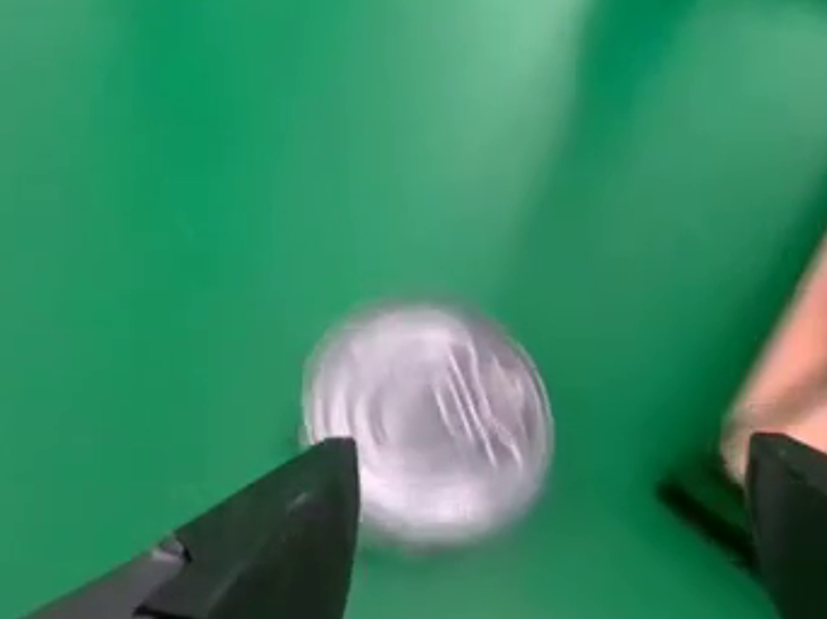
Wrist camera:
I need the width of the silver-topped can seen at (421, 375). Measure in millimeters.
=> 85 mm
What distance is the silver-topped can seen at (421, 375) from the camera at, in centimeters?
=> 27.2 cm
